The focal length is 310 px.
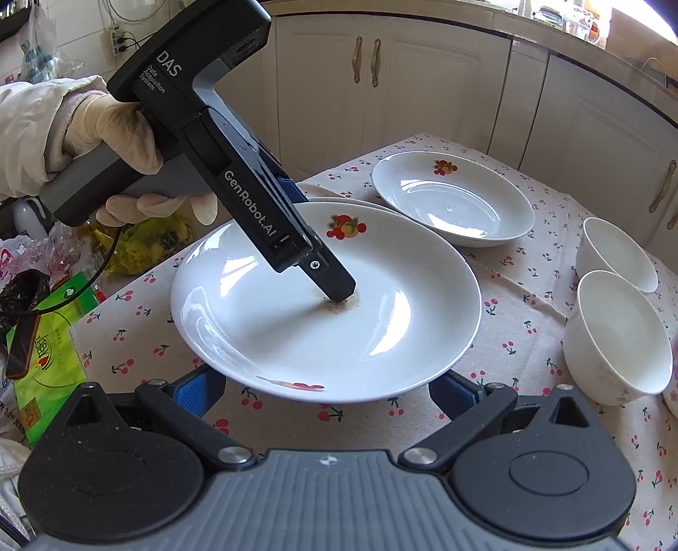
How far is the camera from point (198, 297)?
0.464ft

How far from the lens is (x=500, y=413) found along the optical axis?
0.071m

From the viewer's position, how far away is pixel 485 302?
0.756 feet

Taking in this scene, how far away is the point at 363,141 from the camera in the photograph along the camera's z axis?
0.856 meters

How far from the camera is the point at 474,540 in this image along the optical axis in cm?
3.3

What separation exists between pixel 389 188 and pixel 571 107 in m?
0.523

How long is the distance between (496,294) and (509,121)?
1.826ft

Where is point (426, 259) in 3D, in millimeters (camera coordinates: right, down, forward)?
(58, -19, 182)

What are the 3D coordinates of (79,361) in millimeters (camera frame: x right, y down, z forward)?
(-192, 55, 184)

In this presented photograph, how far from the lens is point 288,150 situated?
108.7cm

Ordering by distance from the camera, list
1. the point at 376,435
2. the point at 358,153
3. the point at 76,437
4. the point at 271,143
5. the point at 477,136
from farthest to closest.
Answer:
the point at 271,143
the point at 358,153
the point at 477,136
the point at 376,435
the point at 76,437

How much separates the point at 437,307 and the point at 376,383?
2.28 inches

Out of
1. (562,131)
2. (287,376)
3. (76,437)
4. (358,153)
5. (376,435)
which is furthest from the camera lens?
(358,153)

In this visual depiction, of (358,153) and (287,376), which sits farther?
(358,153)

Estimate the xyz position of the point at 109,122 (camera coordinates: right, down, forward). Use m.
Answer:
(-0.117, -0.090, 0.121)

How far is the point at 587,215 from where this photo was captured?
34.1cm

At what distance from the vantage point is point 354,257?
20.1 centimetres

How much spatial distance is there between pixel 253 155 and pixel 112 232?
3.758ft

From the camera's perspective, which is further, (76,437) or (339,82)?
(339,82)

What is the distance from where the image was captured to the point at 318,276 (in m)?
0.164

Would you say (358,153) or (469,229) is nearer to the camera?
(469,229)

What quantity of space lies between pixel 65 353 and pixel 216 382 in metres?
0.522

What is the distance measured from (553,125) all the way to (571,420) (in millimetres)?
698
